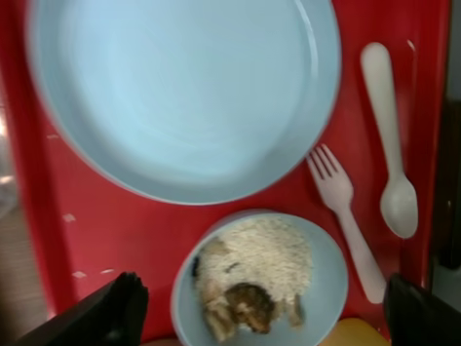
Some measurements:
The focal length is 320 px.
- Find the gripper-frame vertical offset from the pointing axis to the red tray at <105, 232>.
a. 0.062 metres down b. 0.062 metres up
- a. 0.062 metres down
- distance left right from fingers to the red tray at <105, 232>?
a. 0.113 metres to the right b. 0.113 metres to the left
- b. 0.113 metres to the left
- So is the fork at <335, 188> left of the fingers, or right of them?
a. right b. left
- a. right
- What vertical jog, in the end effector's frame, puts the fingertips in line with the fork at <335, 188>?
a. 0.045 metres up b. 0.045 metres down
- b. 0.045 metres down
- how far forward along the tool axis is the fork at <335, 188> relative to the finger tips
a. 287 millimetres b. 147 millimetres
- b. 147 millimetres
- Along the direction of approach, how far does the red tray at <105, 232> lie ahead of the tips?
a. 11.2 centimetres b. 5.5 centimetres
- a. 11.2 centimetres
